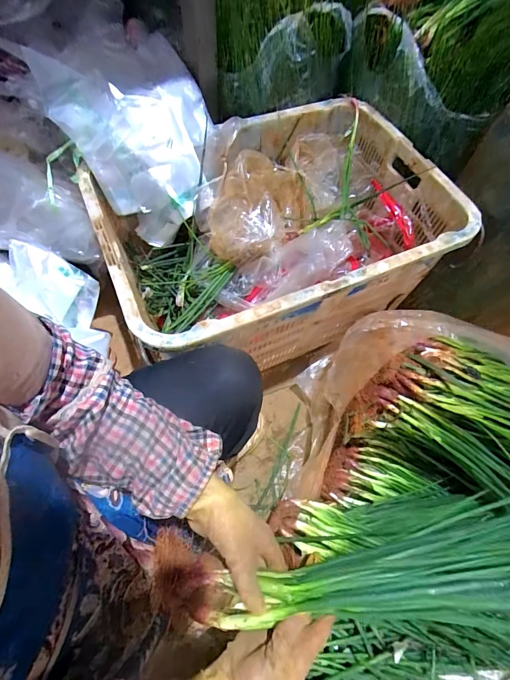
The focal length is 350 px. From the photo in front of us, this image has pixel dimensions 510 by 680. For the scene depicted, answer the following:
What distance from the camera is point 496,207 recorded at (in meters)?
0.655

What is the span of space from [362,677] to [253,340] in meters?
0.588

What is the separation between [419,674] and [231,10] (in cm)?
128.7

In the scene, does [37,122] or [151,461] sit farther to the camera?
[37,122]

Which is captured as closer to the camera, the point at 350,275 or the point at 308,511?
the point at 350,275

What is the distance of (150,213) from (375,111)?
56.2cm

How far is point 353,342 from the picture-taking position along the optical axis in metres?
0.690

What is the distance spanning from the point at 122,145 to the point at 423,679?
1.066 m

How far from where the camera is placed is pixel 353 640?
60.1 centimetres

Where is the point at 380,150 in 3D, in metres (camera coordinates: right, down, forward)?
(0.284, -0.430, 0.792)

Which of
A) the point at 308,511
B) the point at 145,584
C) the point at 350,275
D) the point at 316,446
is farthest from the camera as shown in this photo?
the point at 316,446

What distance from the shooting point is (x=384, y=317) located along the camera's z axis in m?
0.661

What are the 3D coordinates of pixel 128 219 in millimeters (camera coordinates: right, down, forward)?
(-290, -275, 801)

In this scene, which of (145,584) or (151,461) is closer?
(151,461)

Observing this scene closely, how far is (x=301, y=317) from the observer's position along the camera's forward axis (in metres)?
0.661

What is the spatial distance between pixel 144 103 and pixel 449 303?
760 millimetres

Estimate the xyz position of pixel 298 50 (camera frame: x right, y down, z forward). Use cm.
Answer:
(8.8, -58.9, 71.2)

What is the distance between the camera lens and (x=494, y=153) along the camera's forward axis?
25.61 inches

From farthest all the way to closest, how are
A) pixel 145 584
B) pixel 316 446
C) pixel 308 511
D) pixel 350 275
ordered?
pixel 316 446 > pixel 308 511 > pixel 350 275 > pixel 145 584

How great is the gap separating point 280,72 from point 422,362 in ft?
2.188

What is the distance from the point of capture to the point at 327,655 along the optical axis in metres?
0.593

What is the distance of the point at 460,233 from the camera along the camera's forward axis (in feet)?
2.061

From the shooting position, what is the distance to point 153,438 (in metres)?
0.354
